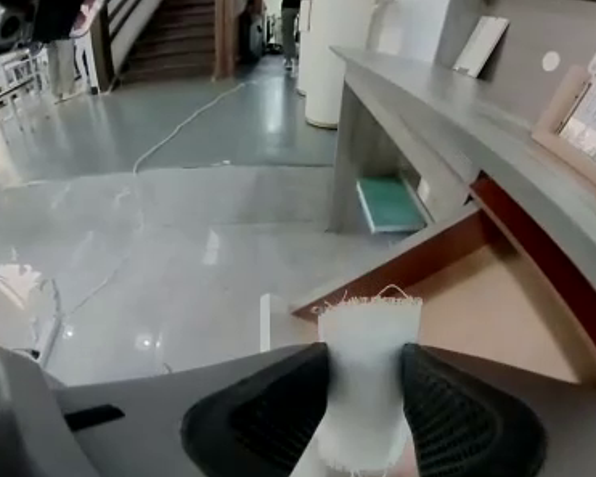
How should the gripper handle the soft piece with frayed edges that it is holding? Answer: It should keep a gentle but secure grip and avoid snagging or pulling the loose threads.
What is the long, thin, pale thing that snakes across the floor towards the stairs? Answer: It looks like a cable or cord lying on the floor.
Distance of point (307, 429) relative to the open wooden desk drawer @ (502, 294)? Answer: roughly 0.172 m
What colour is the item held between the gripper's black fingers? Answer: The item held between the fingers is white.
